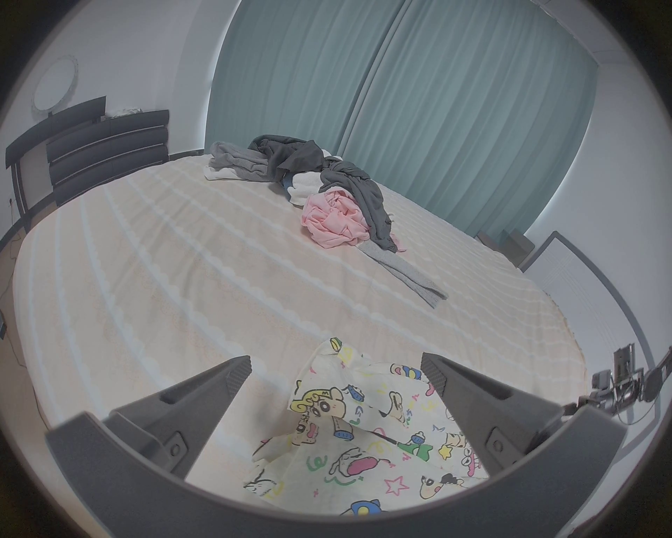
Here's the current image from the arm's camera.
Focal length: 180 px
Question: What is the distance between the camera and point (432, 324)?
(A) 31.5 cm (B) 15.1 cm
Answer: (A)

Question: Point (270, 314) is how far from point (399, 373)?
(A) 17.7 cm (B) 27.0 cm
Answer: (A)

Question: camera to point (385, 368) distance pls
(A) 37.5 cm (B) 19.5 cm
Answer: (B)

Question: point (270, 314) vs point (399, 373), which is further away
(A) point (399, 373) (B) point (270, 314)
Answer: (B)

